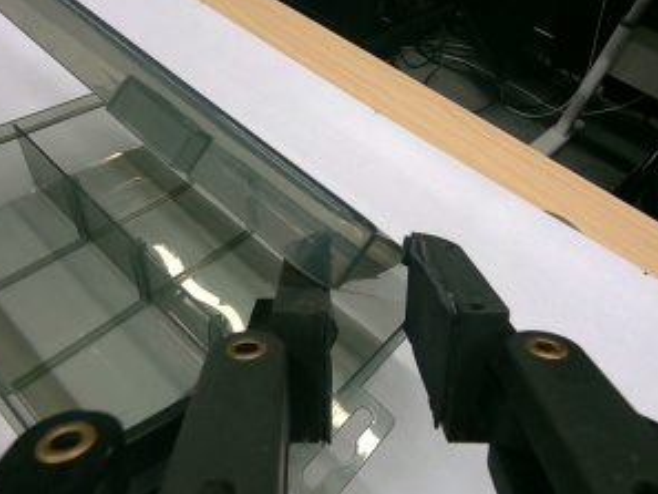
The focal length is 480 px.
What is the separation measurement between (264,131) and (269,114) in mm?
20

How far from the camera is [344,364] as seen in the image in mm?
213

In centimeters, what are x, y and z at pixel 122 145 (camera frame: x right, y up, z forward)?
(-11.8, 5.8, 27.5)

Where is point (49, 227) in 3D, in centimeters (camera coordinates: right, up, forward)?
(-13.7, 1.0, 23.5)

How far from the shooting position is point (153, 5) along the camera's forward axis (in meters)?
0.401

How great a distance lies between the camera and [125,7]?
15.33 inches

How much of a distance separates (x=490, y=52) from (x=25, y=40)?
167.7cm

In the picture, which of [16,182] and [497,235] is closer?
[16,182]

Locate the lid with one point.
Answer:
(193, 122)

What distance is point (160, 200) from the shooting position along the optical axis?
10.16 inches

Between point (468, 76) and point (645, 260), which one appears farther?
point (468, 76)

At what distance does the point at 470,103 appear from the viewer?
1.594 meters

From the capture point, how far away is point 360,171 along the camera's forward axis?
0.303 m

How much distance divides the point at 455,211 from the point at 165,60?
9.21 inches

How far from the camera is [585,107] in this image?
1522 millimetres

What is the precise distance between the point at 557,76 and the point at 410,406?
1.912 m

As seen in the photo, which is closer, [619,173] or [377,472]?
[377,472]

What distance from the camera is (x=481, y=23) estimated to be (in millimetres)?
1688
